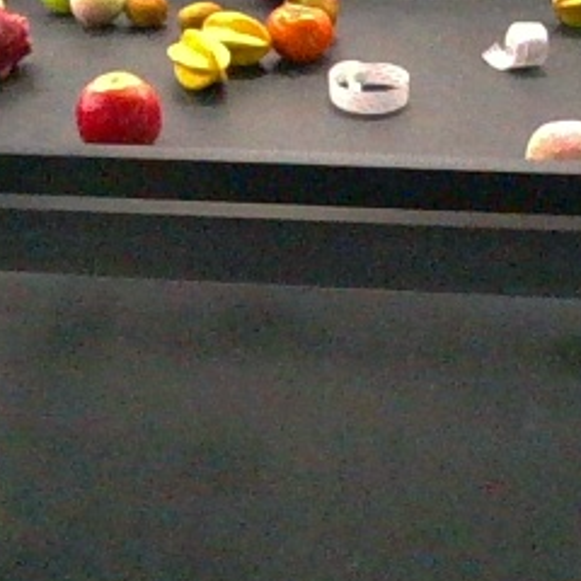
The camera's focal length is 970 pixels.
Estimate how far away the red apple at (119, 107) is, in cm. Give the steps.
Real size ≈ 9.2 cm
Opposite edges: (76, 107), (160, 107)
Size in the image = 160 − 76 = 84 px
Depth = focal length × real size / size in the image = 970 × 9.2 / 84 = 106.2 cm
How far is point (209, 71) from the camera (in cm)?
119.4
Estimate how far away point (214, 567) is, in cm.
59.5
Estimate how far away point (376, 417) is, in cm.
70.3
